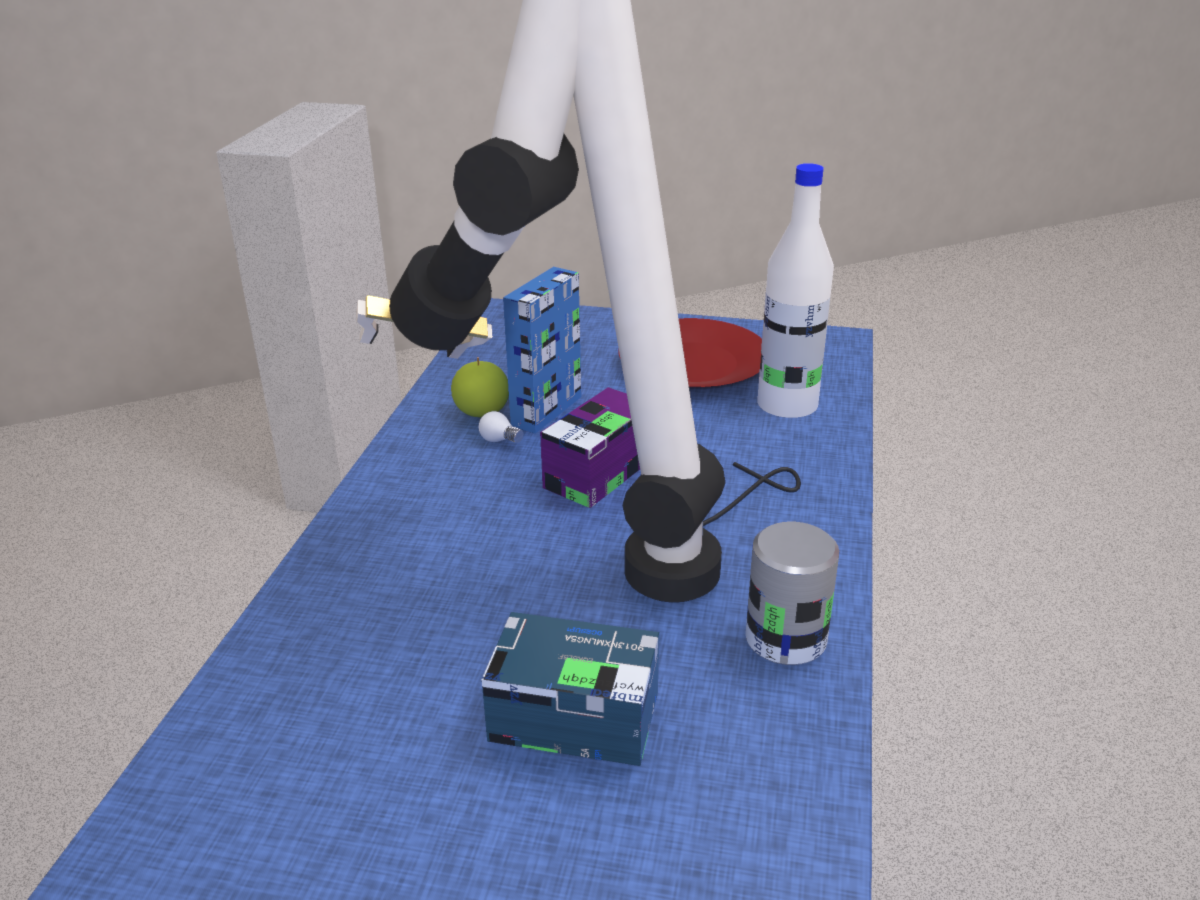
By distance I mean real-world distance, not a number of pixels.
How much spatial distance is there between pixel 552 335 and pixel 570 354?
2.22 inches

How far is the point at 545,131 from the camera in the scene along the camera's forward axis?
844mm

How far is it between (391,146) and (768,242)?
1440mm

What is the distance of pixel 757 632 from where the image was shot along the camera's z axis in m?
0.963

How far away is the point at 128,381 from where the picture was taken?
3.258 metres

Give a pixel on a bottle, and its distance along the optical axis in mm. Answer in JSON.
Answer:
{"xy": [796, 306], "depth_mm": 1260}

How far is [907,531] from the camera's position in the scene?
2.697 metres

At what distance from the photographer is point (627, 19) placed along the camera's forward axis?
82.2 cm

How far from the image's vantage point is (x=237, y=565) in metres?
2.605

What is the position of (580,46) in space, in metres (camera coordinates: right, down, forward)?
(-0.015, -0.306, 0.822)

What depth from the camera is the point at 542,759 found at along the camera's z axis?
877 millimetres

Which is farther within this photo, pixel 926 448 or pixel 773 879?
pixel 926 448

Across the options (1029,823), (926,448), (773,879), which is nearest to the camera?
(773,879)

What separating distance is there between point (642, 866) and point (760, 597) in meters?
0.256

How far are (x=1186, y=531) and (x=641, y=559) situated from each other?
2171mm

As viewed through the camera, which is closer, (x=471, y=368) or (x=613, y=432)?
(x=613, y=432)

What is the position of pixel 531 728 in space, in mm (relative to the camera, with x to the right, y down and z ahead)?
(-55, 224, 873)

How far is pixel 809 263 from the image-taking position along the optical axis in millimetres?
1237
